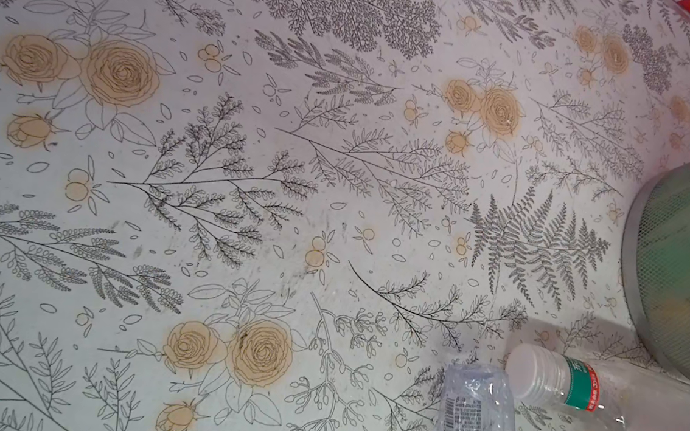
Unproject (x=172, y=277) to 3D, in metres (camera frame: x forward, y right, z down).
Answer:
(0.271, -0.100, 0.035)

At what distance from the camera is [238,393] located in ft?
0.882

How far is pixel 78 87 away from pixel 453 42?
26.3cm

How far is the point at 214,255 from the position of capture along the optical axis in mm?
277

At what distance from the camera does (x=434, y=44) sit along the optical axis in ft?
1.098

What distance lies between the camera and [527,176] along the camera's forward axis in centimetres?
33.8

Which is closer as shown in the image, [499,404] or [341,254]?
[499,404]

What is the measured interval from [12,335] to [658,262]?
450mm

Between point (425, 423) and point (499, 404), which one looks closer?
point (499, 404)

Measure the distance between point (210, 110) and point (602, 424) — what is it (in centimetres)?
34.9

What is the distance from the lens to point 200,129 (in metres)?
0.286

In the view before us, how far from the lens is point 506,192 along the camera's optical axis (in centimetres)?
33.1

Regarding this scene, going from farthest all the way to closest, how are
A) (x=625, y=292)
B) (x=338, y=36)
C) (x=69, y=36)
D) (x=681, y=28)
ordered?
(x=681, y=28), (x=625, y=292), (x=338, y=36), (x=69, y=36)

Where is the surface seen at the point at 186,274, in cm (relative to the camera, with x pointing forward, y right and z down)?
(27.3, -9.3, 3.4)

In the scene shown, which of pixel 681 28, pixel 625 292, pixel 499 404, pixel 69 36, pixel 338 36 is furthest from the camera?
pixel 681 28

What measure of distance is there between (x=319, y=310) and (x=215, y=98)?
149 millimetres

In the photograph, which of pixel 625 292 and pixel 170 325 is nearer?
pixel 170 325

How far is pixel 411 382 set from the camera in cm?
29.3

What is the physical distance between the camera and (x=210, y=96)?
29.0 centimetres

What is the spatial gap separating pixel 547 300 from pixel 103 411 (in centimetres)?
31.4

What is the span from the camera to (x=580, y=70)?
370 millimetres

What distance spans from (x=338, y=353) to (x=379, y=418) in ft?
0.172

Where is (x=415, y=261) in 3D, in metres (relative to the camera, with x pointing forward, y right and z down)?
(0.305, 0.056, 0.033)
